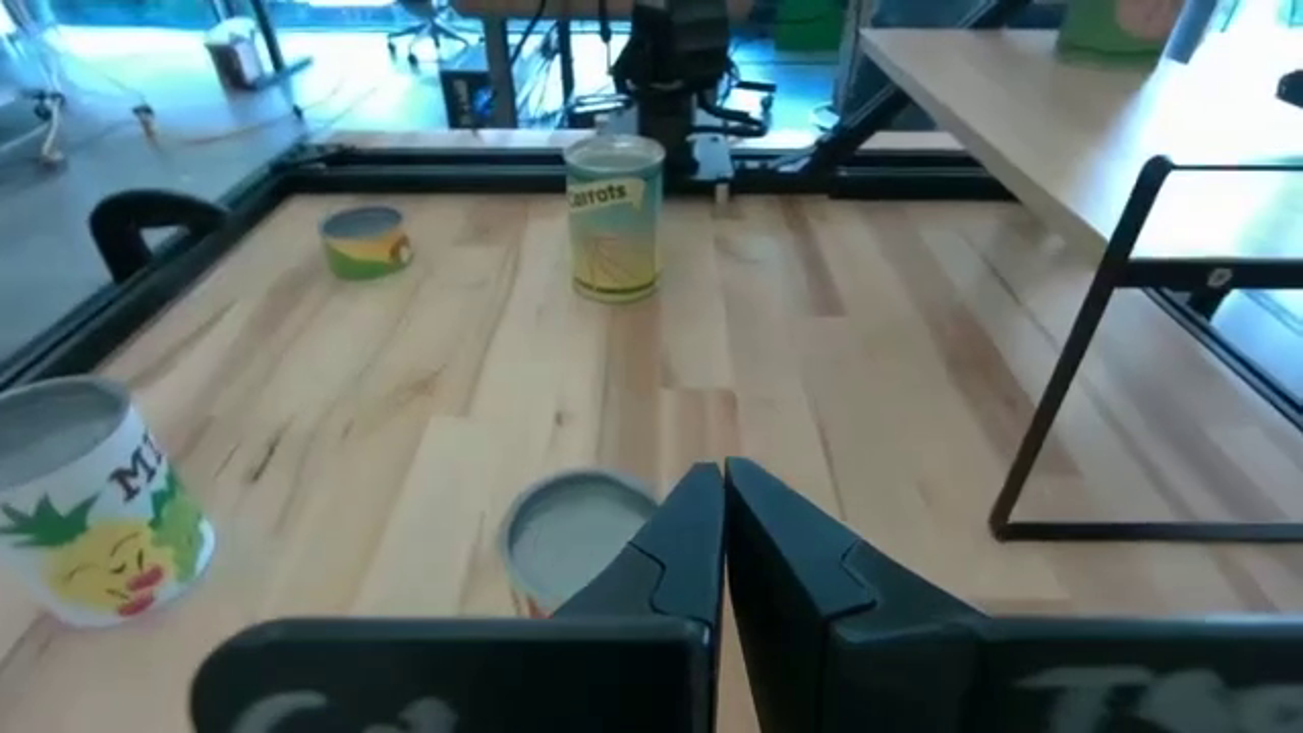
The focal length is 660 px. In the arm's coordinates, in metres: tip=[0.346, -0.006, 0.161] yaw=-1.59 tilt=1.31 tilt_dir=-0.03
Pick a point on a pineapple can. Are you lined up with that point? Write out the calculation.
Pineapple can: at (106, 528)
Spot straight below the gripper: below the image
Gap right in the image ~ -0.220 m
Gap up in the image ~ 0.093 m
Image right, in the arm's axes = (cos(yaw), sin(yaw)) = (cos(-1.59), sin(-1.59)) = (-0.019, -1.000)
Image up, in the arm's axes = (-sin(yaw), cos(yaw)) = (1.000, -0.019)
Move = gap right * image right + gap up * image up = -0.220 * (-0.019, -1.000) + 0.093 * (1.000, -0.019) = (0.097, 0.218) m
New position = tip + move = (0.346, -0.006) + (0.097, 0.218) = (0.443, 0.212) m
Distance to move = sqrt(0.097**2 + 0.218**2) = 0.239 m
Lined up (within 0.02 m)? 0.239 >= 0.02, so no
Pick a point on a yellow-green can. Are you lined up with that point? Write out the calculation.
Yellow-green can: at (613, 161)
Spot straight below the gripper: below the image
Gap right in the image ~ -0.039 m
Gap up in the image ~ 0.352 m
Image right, in the arm's axes = (cos(yaw), sin(yaw)) = (cos(-1.59), sin(-1.59)) = (-0.019, -1.000)
Image up, in the arm's axes = (-sin(yaw), cos(yaw)) = (1.000, -0.019)
Move = gap right * image right + gap up * image up = -0.039 * (-0.019, -1.000) + 0.352 * (1.000, -0.019) = (0.353, 0.032) m
New position = tip + move = (0.346, -0.006) + (0.353, 0.032) = (0.699, 0.026) m
Distance to move = sqrt(0.353**2 + 0.032**2) = 0.354 m
Lined up (within 0.02 m)? 0.354 >= 0.02, so no
